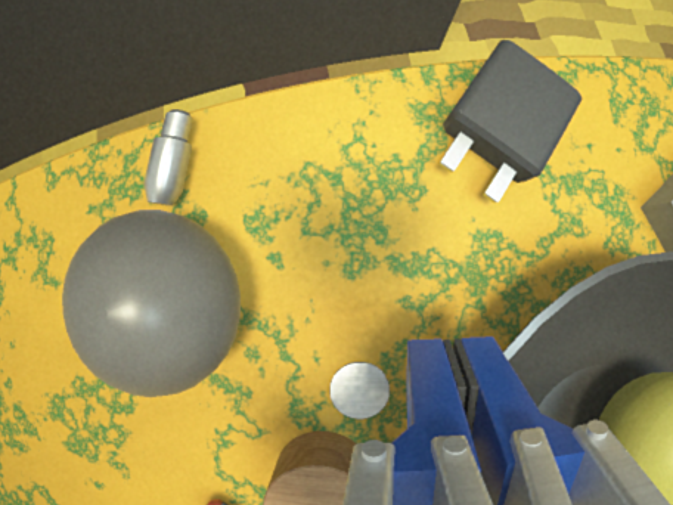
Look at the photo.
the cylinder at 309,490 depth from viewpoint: 141 millimetres
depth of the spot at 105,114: 780 millimetres
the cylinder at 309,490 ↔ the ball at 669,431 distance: 138 millimetres
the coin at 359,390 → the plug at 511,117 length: 129 millimetres
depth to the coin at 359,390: 175 millimetres
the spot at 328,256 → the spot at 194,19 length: 562 millimetres
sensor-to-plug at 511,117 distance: 153 millimetres
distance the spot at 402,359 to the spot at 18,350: 202 millimetres
